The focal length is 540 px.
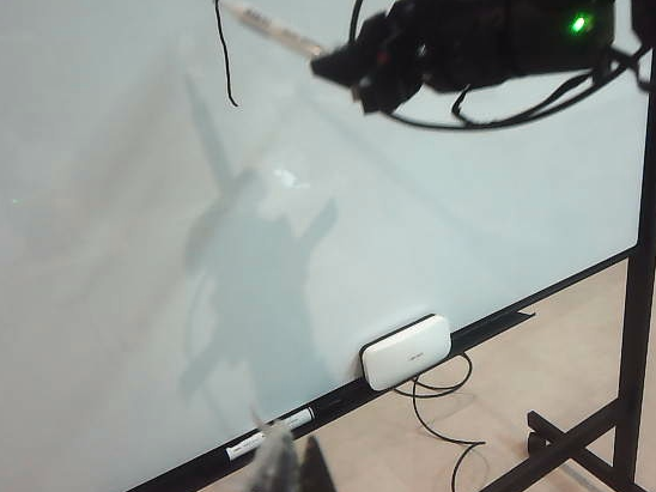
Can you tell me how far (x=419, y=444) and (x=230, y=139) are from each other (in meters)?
1.18

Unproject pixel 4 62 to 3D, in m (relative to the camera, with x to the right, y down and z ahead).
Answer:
(-0.250, -0.142, 0.430)

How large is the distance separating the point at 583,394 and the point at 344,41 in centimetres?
135.3

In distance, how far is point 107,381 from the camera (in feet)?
1.79

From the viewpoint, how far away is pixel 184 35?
19.01 inches

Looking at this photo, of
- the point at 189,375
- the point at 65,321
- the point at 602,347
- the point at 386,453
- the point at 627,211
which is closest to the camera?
the point at 65,321

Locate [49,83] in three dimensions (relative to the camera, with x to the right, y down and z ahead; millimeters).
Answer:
(-224, -131, 448)

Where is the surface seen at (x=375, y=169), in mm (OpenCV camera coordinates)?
(54, -87, 614)

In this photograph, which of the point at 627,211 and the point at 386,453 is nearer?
the point at 627,211

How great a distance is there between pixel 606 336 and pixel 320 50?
5.464 feet

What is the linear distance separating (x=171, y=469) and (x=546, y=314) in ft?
5.21

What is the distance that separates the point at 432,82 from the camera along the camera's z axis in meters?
0.35

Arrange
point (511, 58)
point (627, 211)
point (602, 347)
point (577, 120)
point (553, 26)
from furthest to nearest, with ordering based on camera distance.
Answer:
point (602, 347) → point (627, 211) → point (577, 120) → point (511, 58) → point (553, 26)

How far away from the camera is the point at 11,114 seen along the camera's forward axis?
17.44 inches

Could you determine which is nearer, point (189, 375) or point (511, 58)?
point (511, 58)

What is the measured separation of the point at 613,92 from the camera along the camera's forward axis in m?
0.76

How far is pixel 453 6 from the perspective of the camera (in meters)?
0.32

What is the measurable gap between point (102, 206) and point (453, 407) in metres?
1.30

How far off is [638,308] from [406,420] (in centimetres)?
77.8

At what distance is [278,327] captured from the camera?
2.030 feet

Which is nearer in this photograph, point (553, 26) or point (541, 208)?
point (553, 26)

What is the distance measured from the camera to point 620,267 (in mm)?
2097

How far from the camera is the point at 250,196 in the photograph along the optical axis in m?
0.56
